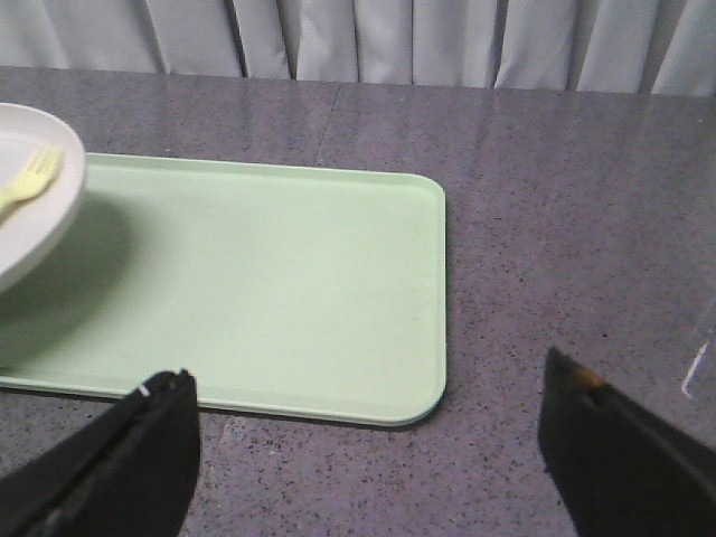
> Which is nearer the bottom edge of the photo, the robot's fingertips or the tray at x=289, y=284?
The robot's fingertips
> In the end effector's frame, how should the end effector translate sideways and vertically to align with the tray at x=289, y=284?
54 mm to the left, 93 mm down
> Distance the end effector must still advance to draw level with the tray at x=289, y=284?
Roughly 278 mm
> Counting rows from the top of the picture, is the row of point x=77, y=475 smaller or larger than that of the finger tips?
Larger
